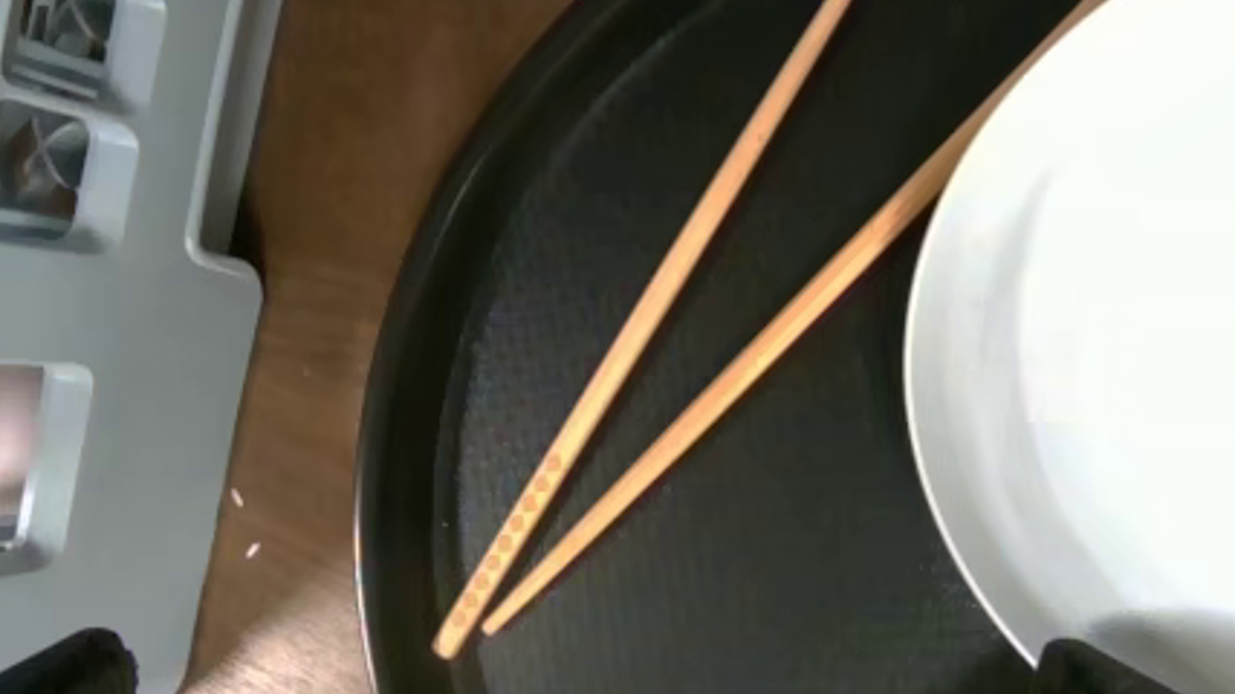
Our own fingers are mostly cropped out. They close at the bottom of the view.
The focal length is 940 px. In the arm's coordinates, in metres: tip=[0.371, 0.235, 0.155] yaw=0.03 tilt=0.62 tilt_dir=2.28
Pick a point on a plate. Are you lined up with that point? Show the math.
Plate: pixel (1210, 316)
Going straight down, the gripper lands at: (834, 504)
Offset right in the image ≈ 0.081 m
Offset up in the image ≈ 0.047 m
Image right, in the arm's axes = (cos(yaw), sin(yaw)) = (cos(0.03), sin(0.03)) = (1.000, 0.030)
Image up, in the arm's axes = (-sin(yaw), cos(yaw)) = (-0.030, 1.000)
Move = offset right · image right + offset up · image up = 0.081 · (1.000, 0.030) + 0.047 · (-0.030, 1.000) = (0.080, 0.049) m
Target = tip + move = (0.371, 0.235) + (0.080, 0.049) = (0.451, 0.284) m
Distance to move = √(0.080² + 0.049²) = 0.094 m
Lined up (within 0.02 m)? 0.094 ≥ 0.02, so no
